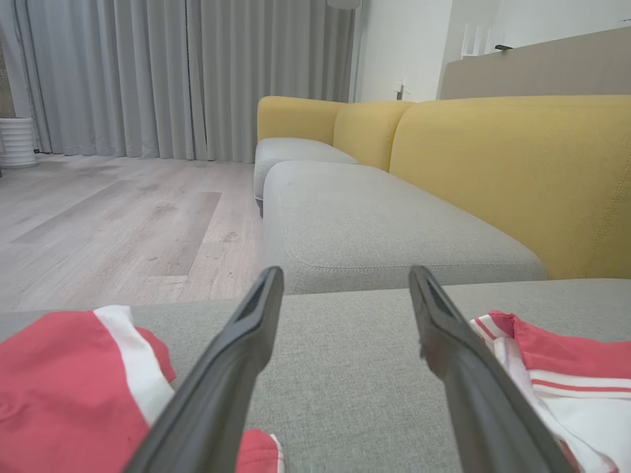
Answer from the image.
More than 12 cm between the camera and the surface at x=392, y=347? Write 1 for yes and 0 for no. 1
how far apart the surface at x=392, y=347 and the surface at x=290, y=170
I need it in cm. 102.3 cm
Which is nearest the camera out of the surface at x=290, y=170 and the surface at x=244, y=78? the surface at x=290, y=170
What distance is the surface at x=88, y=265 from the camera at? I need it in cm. 117.6 cm
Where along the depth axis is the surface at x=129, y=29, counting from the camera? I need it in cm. 293.7 cm
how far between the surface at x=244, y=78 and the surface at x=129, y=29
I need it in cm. 102.2 cm
